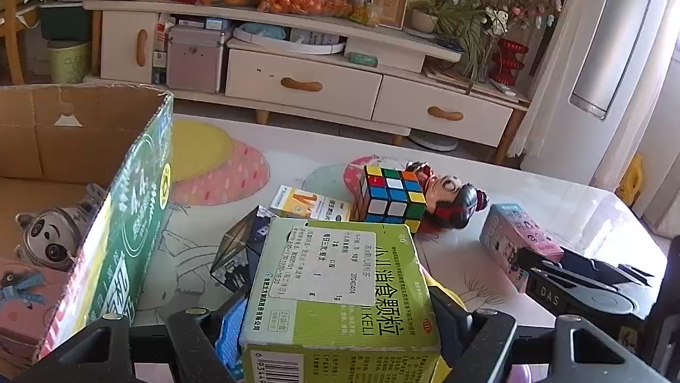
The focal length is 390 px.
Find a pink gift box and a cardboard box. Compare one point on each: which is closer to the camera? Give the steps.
Pink gift box: pixel (26, 288), depth ≈ 13.6 cm
Cardboard box: pixel (338, 321), depth ≈ 11.5 cm
Depths: 11.5 < 13.6
Closer to the camera: cardboard box
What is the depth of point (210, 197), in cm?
33.7
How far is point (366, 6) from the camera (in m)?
1.191
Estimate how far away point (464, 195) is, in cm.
34.3
